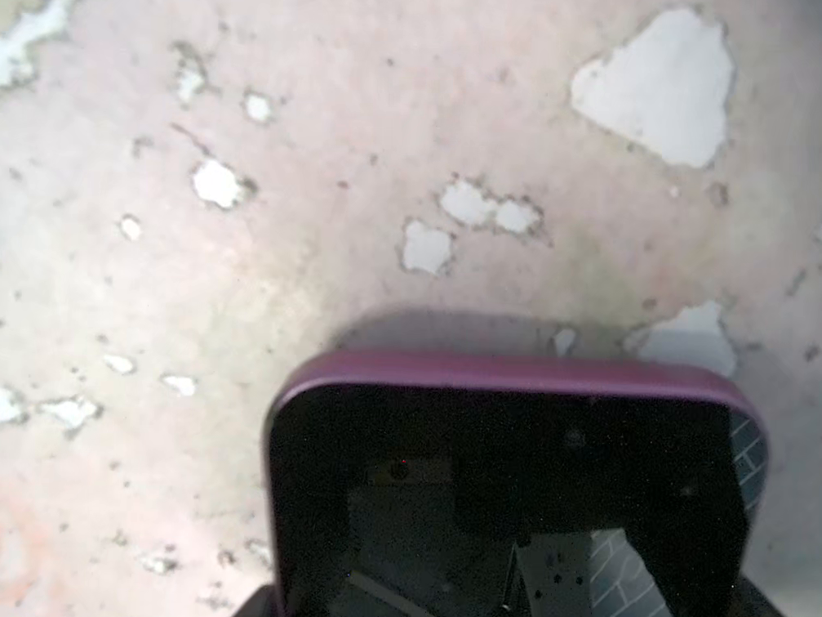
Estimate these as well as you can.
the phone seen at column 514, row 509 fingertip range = 0.023 metres.
